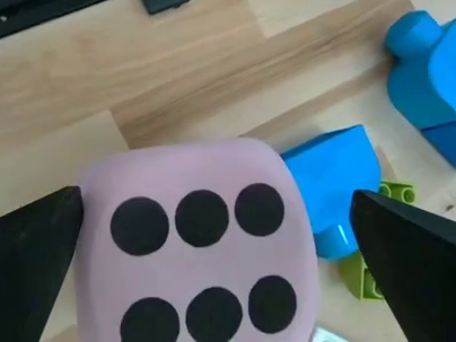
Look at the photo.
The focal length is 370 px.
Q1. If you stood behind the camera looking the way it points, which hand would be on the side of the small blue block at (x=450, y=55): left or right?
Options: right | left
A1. right

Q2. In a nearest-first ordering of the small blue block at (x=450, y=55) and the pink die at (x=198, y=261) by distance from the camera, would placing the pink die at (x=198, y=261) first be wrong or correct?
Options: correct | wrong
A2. correct

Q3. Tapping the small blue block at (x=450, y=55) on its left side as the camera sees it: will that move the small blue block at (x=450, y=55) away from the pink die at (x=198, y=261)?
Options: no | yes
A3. yes

